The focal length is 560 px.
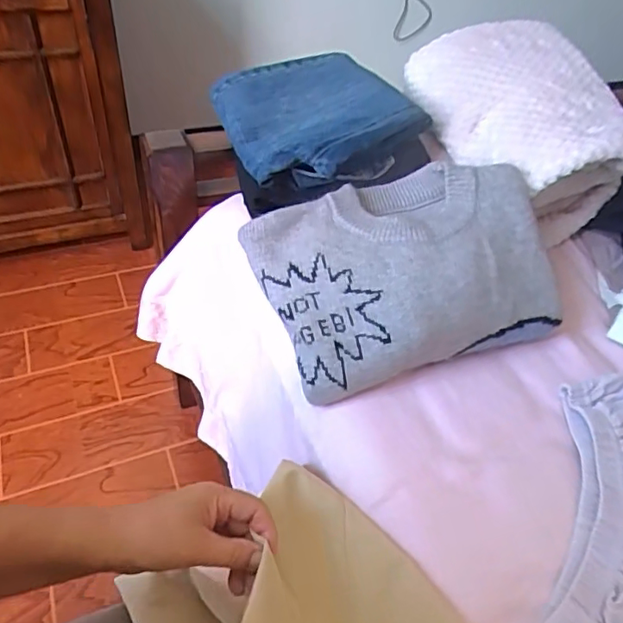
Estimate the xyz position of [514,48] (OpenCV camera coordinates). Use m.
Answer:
(0.258, -0.333, 0.703)

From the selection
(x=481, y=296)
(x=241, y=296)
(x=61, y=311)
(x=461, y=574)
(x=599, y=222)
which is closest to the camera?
(x=461, y=574)

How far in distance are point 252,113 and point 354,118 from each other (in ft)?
0.451

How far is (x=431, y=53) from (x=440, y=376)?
0.443 meters

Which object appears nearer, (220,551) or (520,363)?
(220,551)

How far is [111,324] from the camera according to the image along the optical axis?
143.1 centimetres

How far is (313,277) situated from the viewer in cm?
56.6

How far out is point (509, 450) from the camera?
523 mm

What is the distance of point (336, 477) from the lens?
0.518 metres

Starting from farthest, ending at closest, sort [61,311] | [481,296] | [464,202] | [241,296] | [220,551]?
[61,311], [241,296], [464,202], [481,296], [220,551]

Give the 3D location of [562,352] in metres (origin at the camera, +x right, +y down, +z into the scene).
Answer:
(0.279, 0.046, 0.618)

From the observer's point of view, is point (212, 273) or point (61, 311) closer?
point (212, 273)

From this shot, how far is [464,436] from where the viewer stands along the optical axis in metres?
0.532

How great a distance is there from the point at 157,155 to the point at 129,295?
78.3 cm

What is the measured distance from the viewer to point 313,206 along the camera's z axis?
0.608m

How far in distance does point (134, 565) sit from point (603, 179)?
27.13 inches

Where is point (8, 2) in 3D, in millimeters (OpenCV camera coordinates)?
(-683, -697, 1250)

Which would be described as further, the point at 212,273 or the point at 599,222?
the point at 212,273

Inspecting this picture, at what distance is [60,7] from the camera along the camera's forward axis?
4.176 ft

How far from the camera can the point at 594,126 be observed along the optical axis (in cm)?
63.7

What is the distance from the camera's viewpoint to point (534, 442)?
531 millimetres

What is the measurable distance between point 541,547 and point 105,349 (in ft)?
3.685

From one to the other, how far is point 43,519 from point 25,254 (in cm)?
140.6
